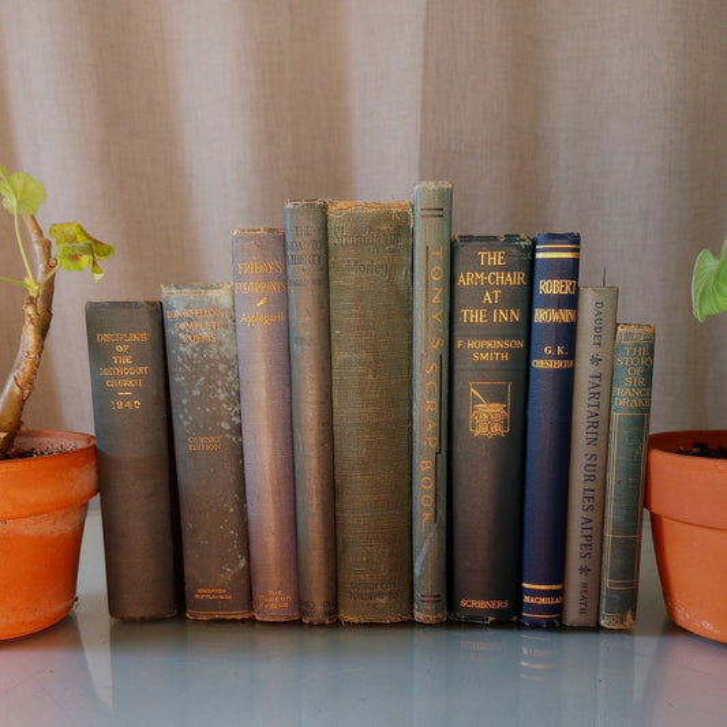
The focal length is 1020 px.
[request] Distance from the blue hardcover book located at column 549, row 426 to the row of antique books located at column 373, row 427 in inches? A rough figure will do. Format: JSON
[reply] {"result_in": 3}
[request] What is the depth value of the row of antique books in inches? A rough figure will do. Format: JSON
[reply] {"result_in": 20}
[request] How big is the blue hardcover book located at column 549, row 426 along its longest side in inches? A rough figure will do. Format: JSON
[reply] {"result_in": 7}
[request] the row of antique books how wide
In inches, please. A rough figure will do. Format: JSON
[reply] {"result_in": 11}
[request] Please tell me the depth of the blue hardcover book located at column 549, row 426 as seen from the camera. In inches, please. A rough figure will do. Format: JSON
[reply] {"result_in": 20}
